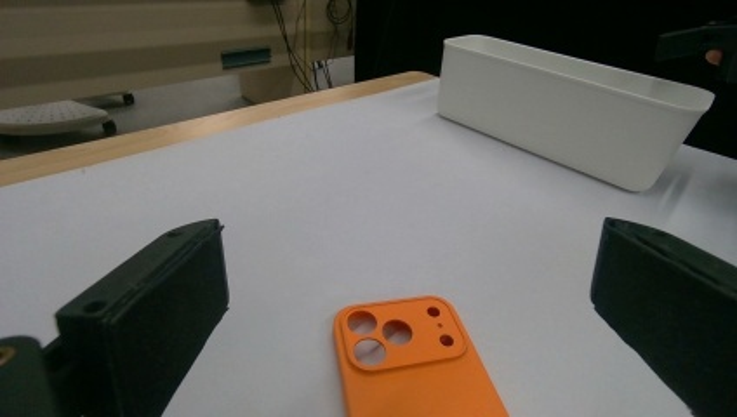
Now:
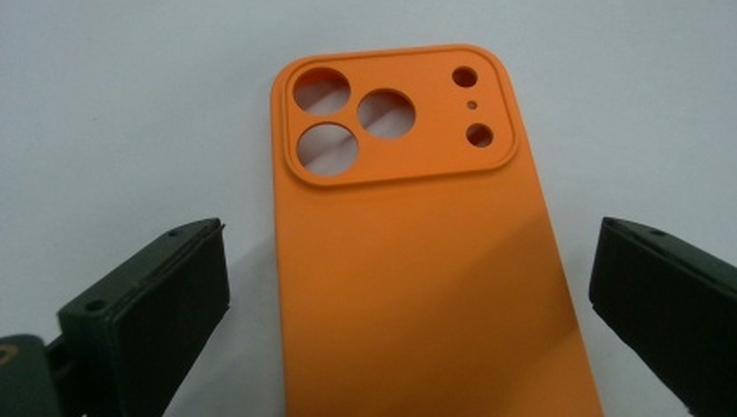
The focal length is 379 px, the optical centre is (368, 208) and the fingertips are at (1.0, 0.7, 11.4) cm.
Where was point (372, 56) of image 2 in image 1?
[385, 303]
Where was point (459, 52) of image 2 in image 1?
[428, 300]
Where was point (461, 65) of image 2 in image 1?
[430, 305]
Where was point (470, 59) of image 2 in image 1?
[434, 303]
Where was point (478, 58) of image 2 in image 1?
[438, 302]
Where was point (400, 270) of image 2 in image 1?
out of view
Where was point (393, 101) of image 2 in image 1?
[399, 326]
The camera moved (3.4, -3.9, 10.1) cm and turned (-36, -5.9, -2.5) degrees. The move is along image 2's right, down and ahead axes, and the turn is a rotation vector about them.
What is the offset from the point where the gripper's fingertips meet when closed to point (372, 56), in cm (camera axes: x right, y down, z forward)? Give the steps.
Match in image 1: (385, 303)
Lens distortion: small
Corrected for the turn = (385, 303) rotated by (36, 5.9, 2.5) degrees = (429, 57)
Disparity in x = 429 − 372 = 57 px
Pixels from centre = 429 − 368 = 61 px
Depth = (focal length × move right − pixels from centre × move ahead) ÷ disparity = (379 × 3.4 − 61 × 10.1) ÷ 57 = (1288.6 − 616.1) ÷ 57 = 672.5 ÷ 57 = 11.8 cm
Right of the camera = (x − centre x) × depth ÷ focal length = (372 − 368) × 11.8 ÷ 379 = 0.1 cm
Down from the camera = (y − centre y) × depth ÷ focal length = (56 − 208) × 11.8 ÷ 379 = -4.7 cm
Offset = (right, down, depth) − fingertips = (0.1, -4.7, 11.8) − (1.0, 0.7, 11.4) = (-0.9, -5.4, 0.4) cm
Would the fingertips close on that exact spot? no
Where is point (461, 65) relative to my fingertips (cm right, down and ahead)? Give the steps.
Match in image 1: (430, 305)
Lens distortion: small
Corrected for the turn = (430, 305) rotated by (36, 5.9, 2.5) degrees = (477, 61)
Disparity in x = 477 − 461 = 16 px
Pixels from centre = 477 − 368 = 109 px
Depth = (focal length × move right − pixels from centre × move ahead) ÷ disparity = (379 × 3.4 − 109 × 10.1) ÷ 16 = (1288.6 − 1100.9) ÷ 16 = 187.7 ÷ 16 = 11.7 cm
Right of the camera = (x − centre x) × depth ÷ focal length = (461 − 368) × 11.7 ÷ 379 = 2.9 cm
Down from the camera = (y − centre y) × depth ÷ focal length = (65 − 208) × 11.7 ÷ 379 = -4.4 cm
Offset = (right, down, depth) − fingertips = (2.9, -4.4, 11.7) − (1.0, 0.7, 11.4) = (1.9, -5.1, 0.3) cm
Would the fingertips close on that exact spot? no
